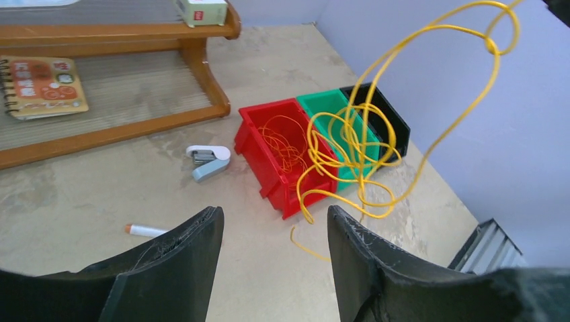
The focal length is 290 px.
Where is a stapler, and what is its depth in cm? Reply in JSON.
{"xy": [210, 155], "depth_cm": 45.3}
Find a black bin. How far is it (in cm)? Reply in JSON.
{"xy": [380, 125], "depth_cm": 66.6}
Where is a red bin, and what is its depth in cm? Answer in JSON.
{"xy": [279, 137], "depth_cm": 54.1}
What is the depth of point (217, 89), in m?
0.51
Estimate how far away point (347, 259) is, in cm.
10.0
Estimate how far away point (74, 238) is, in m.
0.34
